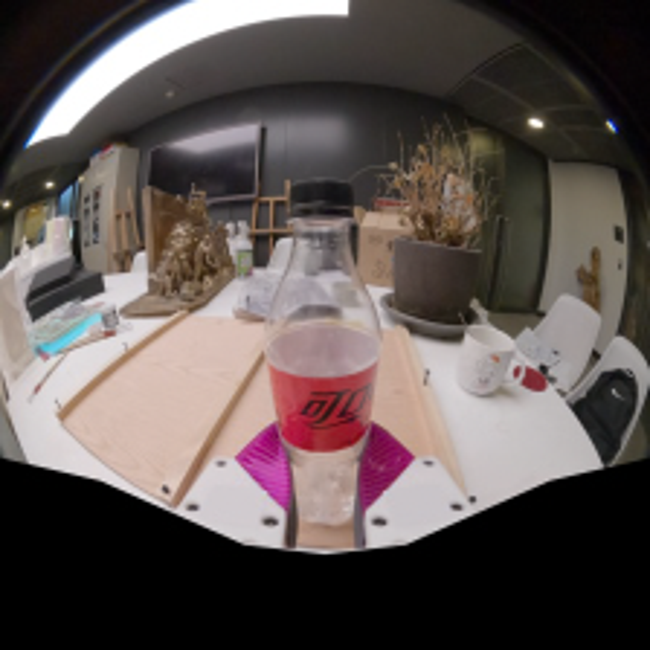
**Estimate how far from the lens the white mug at pixel column 488, row 364 is.**
Around 30.7cm.

**Depth comparison between the white table at pixel column 523, row 430 and the surface at column 146, row 169: which is farther?**
The surface at column 146, row 169.

**Which of the surface at column 384, row 271 and the surface at column 227, row 390 is at the greater distance from the camera?**
The surface at column 384, row 271.

